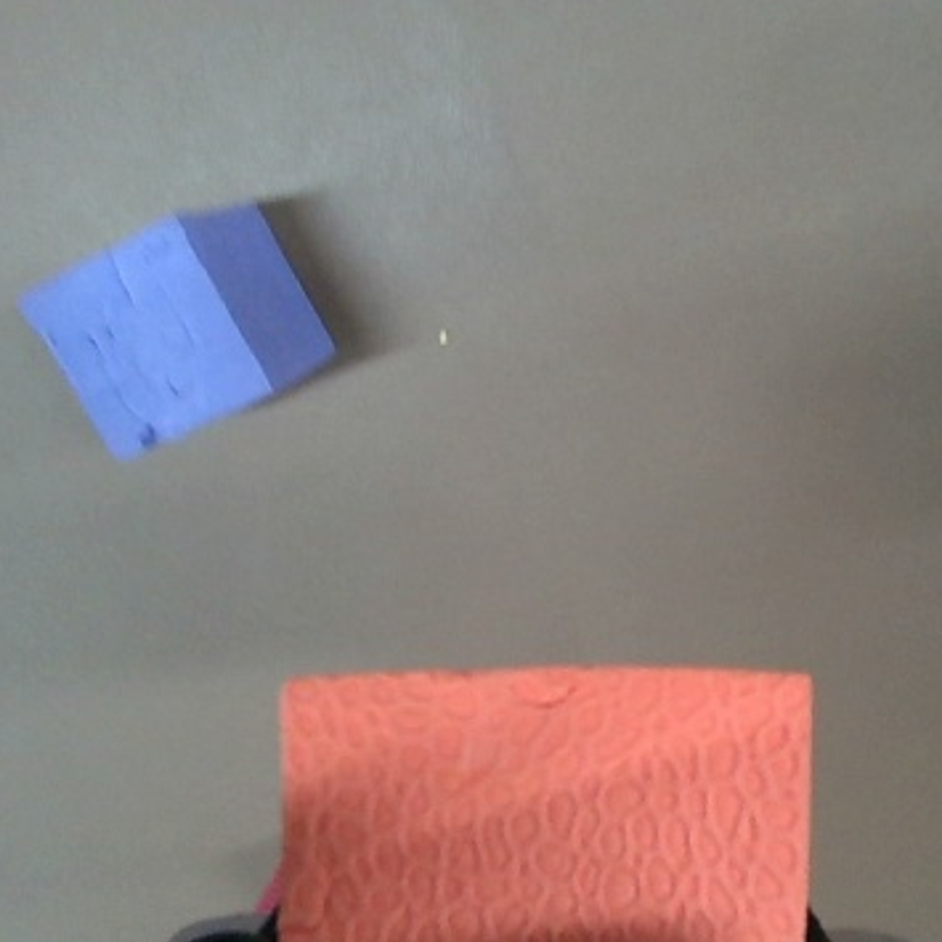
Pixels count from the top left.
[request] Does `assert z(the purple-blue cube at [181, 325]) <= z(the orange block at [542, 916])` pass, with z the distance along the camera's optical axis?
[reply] no
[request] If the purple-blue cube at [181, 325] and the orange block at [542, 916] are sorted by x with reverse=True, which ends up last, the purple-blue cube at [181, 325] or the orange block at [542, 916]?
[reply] the purple-blue cube
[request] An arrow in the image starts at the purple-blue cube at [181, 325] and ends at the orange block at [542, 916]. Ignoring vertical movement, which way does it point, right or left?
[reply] right
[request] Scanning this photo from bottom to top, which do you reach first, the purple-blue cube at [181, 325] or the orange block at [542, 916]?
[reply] the orange block
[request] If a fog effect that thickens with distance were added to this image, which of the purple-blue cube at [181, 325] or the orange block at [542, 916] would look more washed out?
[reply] the purple-blue cube
